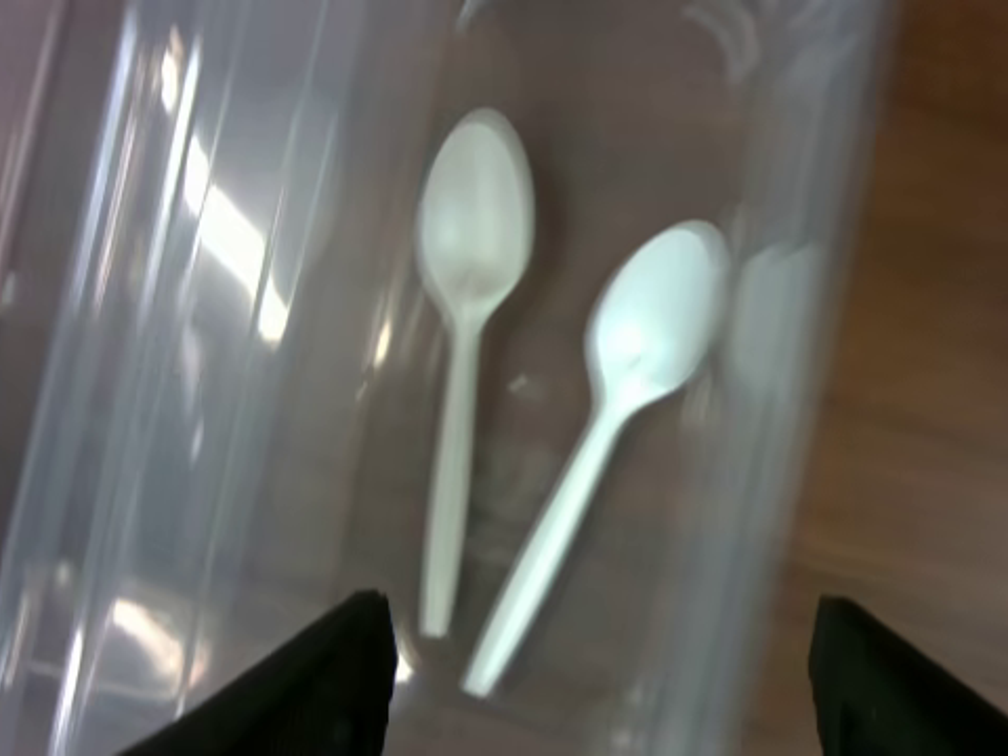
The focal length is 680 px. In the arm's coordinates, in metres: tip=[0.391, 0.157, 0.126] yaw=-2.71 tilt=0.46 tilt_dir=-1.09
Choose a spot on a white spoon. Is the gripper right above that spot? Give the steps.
White spoon: pixel (656, 316)
Where the gripper would land: (611, 492)
Gap right in the picture ≈ 0.014 m
Gap up in the picture ≈ 0.057 m
Picture right, in the arm's axes = (cos(yaw), sin(yaw)) = (cos(-2.71), sin(-2.71)) = (-0.908, -0.418)
Picture up, in the arm's axes = (-sin(yaw), cos(yaw)) = (0.418, -0.908)
Move = gap right * picture right + gap up * picture up = 0.014 * (-0.908, -0.418) + 0.057 * (0.418, -0.908) = (0.011, -0.058) m
Goal = tip + move = (0.391, 0.157) + (0.011, -0.058) = (0.402, 0.099) m
Length of the move = sqrt(0.011^2 + (-0.058)^2) = 0.059 m
Lined up (within 0.02 m)? 0.059 >= 0.02, so no
